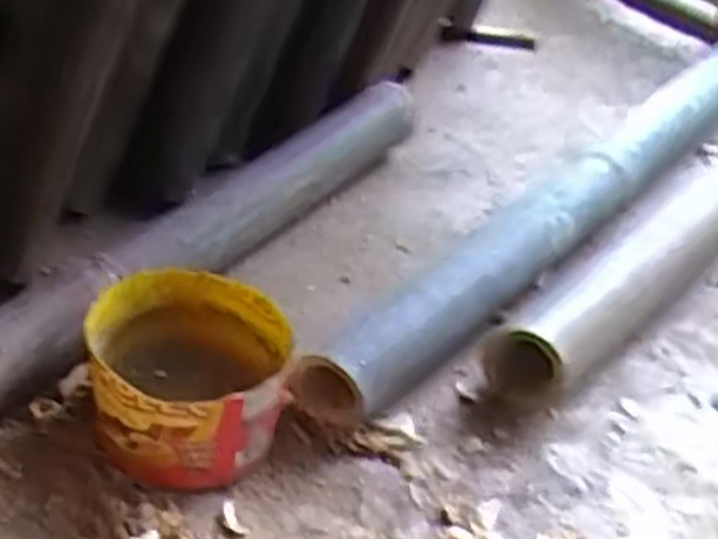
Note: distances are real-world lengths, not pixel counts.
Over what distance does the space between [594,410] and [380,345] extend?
0.191 metres

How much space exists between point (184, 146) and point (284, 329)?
453 millimetres

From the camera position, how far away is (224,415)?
26.20 inches

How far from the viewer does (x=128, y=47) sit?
3.343 ft

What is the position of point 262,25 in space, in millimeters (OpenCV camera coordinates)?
(-88, -213, 886)

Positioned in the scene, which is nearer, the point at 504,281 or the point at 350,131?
the point at 504,281

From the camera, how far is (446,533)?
0.705 m

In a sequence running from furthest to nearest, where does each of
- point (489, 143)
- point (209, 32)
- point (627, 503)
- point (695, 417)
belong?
point (489, 143) > point (209, 32) > point (695, 417) > point (627, 503)

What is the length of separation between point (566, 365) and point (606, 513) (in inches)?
4.80

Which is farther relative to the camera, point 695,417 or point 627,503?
point 695,417

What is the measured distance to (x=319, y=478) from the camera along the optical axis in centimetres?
74.2

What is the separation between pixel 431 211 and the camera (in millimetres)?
999

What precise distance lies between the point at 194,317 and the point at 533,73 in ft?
1.879

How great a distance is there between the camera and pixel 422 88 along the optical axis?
1.167m

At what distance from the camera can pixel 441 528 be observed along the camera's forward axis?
0.711m

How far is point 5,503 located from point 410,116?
589 millimetres

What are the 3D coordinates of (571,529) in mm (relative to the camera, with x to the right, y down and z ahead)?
(156, 195, 729)

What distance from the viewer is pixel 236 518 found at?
694mm

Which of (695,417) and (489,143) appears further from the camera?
(489,143)

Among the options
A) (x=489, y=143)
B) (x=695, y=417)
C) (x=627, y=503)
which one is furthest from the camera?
(x=489, y=143)

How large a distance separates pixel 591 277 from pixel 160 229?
1.232ft

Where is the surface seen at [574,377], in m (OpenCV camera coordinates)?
(0.172, 0.090, 0.815)

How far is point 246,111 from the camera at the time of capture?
106.8 cm
